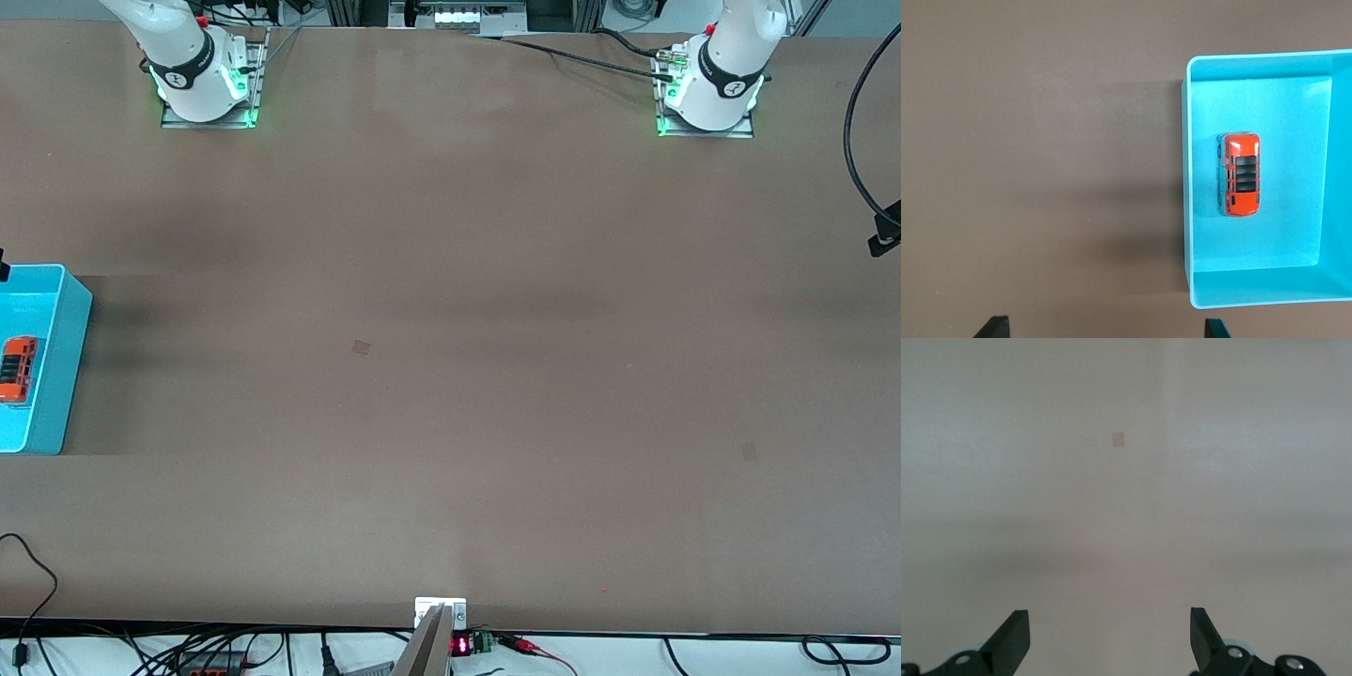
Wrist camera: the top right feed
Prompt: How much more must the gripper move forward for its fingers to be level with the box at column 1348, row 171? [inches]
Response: 11.9 in

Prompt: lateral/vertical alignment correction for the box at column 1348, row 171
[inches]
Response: right by 12.4 in, up by 2.9 in

